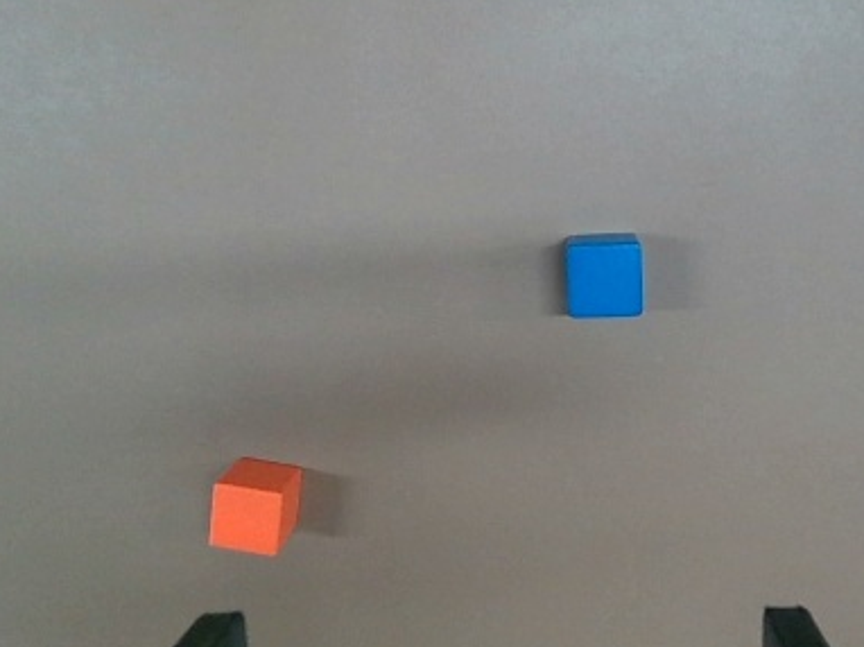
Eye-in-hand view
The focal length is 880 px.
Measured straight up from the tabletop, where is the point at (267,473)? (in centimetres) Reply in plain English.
Its height is 1.8 centimetres.

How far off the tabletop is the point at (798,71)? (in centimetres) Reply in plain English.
It's 0.0 centimetres up.

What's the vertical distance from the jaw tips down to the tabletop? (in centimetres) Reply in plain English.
The tips are 47.1 centimetres up.

